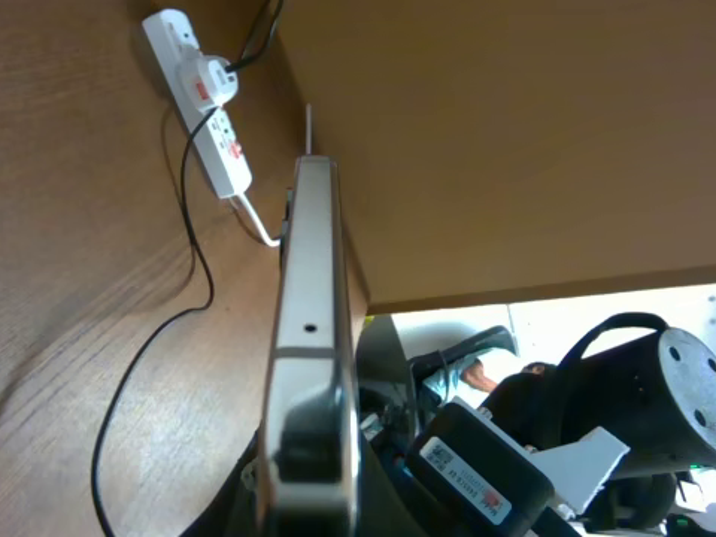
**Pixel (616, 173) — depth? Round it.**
84 centimetres

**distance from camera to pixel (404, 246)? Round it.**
100 centimetres

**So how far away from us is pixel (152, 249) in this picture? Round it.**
44 centimetres

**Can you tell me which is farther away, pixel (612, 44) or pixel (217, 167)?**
pixel (612, 44)

